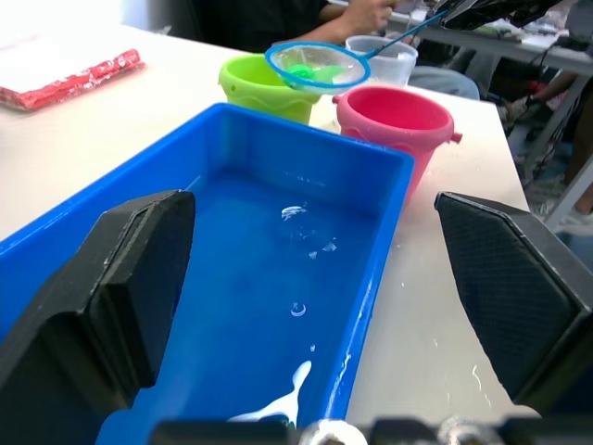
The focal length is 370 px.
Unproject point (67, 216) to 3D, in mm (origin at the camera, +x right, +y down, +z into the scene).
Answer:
(-134, -3, 211)

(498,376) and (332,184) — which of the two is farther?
(332,184)

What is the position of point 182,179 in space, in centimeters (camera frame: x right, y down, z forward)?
(-9.7, -3.6, 31.3)

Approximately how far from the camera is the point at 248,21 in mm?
872

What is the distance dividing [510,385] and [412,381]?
176 millimetres

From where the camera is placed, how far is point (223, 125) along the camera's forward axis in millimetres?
337

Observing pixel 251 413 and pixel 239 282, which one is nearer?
pixel 251 413

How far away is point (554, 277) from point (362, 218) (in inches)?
10.80

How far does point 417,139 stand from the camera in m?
0.31

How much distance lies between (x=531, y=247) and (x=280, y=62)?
35.6cm

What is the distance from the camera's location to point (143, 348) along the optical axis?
0.07 metres

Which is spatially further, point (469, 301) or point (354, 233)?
point (354, 233)

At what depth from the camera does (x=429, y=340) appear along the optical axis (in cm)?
25.3

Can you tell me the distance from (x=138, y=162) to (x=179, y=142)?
0.05 m

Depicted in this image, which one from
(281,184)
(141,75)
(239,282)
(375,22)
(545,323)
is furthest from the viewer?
(375,22)

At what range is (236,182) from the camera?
0.36 m

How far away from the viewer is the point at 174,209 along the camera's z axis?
0.263 feet

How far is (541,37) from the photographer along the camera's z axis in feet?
3.48

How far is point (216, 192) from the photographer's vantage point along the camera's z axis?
348mm

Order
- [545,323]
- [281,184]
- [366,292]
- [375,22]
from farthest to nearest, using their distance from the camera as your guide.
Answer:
1. [375,22]
2. [281,184]
3. [366,292]
4. [545,323]

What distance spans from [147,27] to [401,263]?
2.677ft

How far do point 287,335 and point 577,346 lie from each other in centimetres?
18.8

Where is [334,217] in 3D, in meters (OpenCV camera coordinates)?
(0.036, -0.004, 0.329)
